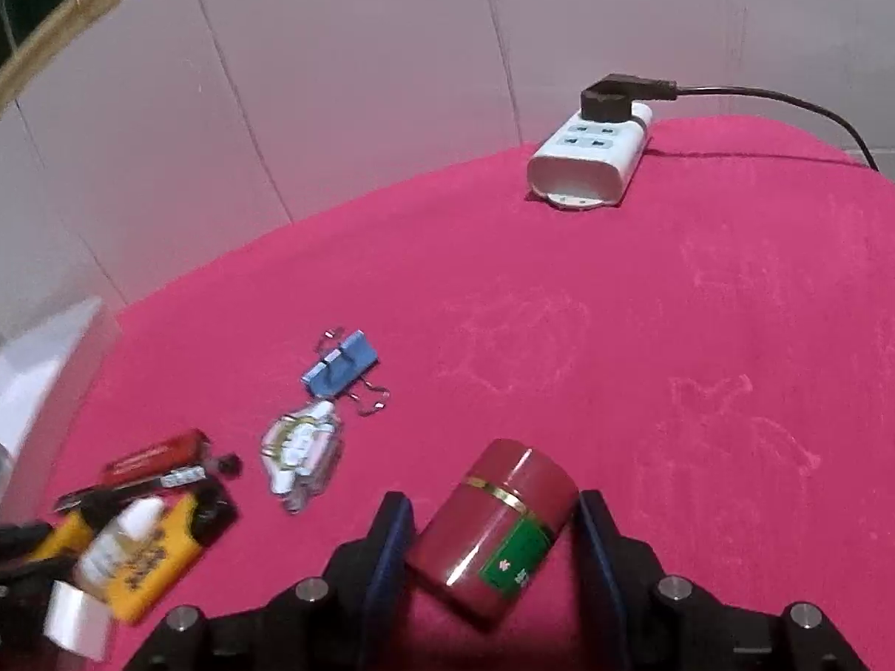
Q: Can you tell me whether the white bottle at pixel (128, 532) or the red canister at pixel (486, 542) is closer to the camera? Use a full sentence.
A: Of the white bottle at pixel (128, 532) and the red canister at pixel (486, 542), the lower depth value goes to the red canister.
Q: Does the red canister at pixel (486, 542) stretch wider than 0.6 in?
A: yes
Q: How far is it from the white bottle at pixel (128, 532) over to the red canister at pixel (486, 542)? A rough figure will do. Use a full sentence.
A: The estimated distance from the red canister at pixel (486, 542) to the white bottle at pixel (128, 532) is 6 in.
